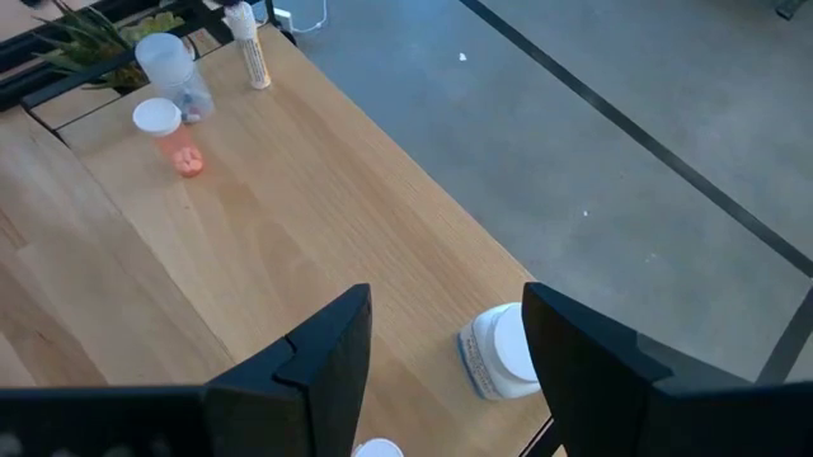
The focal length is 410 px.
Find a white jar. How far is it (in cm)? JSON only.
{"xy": [496, 353], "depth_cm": 21.0}
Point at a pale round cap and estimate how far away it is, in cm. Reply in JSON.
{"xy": [156, 114], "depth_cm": 26.1}
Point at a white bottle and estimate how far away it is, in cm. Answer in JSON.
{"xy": [241, 20], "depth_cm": 29.3}
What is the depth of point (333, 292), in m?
0.291
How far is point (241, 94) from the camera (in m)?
0.351
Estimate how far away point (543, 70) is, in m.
1.791
